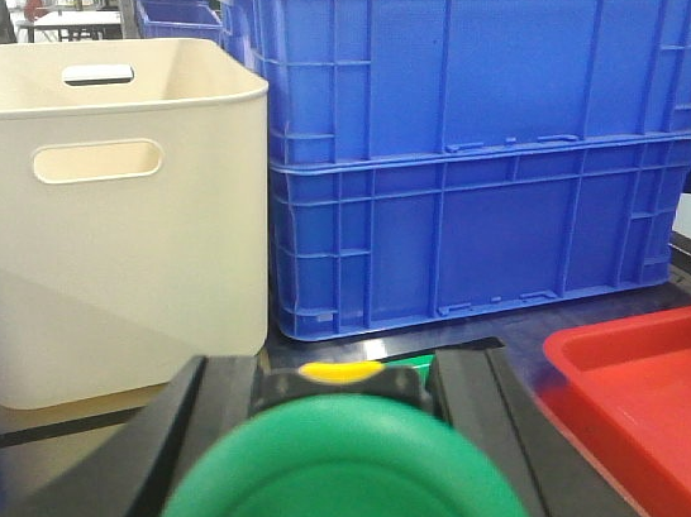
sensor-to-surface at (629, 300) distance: 621 millimeters
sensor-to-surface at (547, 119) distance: 530 millimeters
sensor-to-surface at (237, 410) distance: 96 millimeters
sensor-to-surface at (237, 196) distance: 447 millimeters
